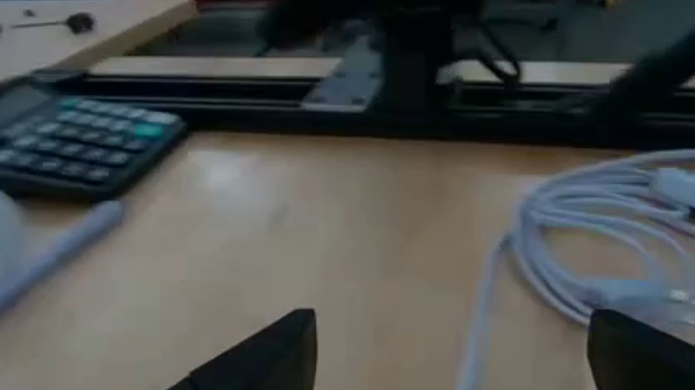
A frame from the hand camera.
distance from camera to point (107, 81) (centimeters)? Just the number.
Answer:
52.4
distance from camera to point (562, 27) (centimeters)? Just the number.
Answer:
278.1
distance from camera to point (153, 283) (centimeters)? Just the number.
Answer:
28.6
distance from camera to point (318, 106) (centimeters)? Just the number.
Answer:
41.8
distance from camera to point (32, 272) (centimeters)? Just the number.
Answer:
29.8
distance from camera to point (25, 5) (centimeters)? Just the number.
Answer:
96.2
